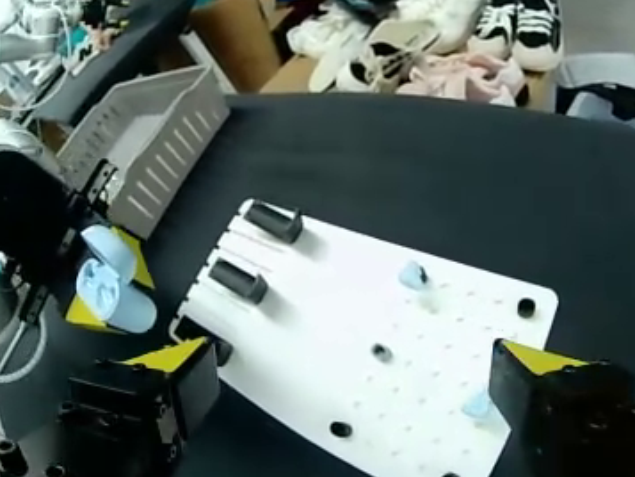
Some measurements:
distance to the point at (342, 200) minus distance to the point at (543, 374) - 265 millimeters
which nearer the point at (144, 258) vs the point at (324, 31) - The point at (144, 258)
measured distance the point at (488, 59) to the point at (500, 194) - 462 millimeters
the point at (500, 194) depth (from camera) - 272 millimeters
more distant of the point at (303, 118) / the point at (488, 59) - The point at (488, 59)
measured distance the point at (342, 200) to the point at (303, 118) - 144 millimeters
